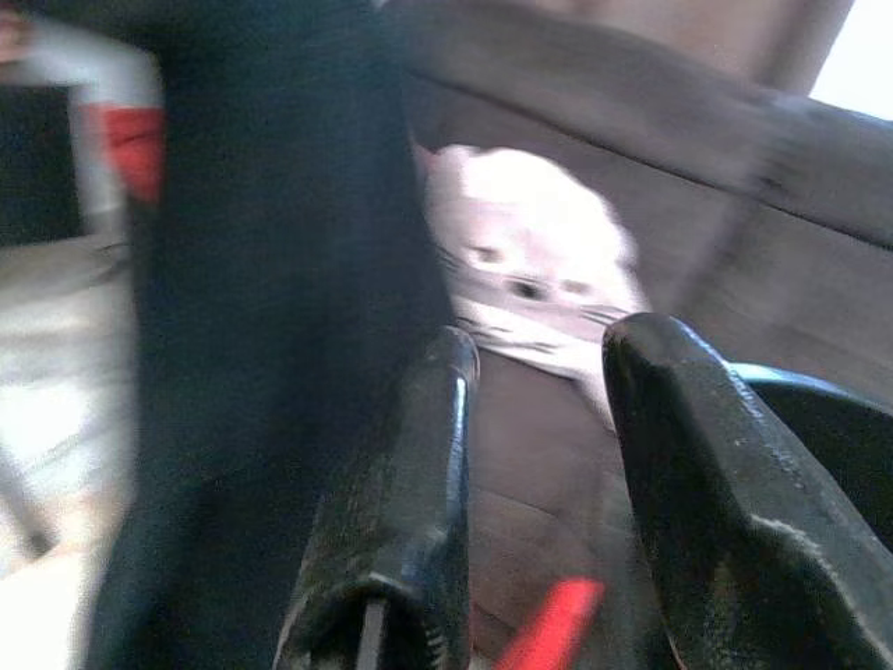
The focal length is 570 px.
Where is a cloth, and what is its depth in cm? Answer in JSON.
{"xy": [537, 251], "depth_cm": 73.7}
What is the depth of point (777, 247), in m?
0.886
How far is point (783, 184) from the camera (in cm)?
89.9
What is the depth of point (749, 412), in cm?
6.5
